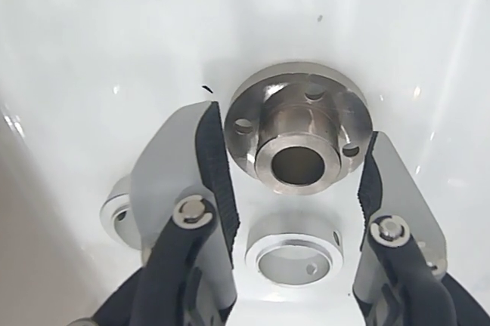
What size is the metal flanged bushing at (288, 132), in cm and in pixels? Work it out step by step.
True size ≈ 5.2 cm
Opposite edges: (240, 166), (355, 86)
Apparent size = √((355 - 240)² + (166 - 86)²) = 140 px
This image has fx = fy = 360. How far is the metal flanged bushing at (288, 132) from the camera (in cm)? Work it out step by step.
Distance from the camera = focal length · true size / apparent size = 360 · 5.2 / 140 = 13.4 cm
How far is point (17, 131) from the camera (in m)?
0.153
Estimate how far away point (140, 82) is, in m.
0.136
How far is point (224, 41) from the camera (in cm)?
12.5
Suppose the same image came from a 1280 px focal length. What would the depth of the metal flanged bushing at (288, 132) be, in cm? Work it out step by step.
Distance from the camera = focal length · true size / apparent size = 1280 · 5.2 / 140 = 47.5 cm
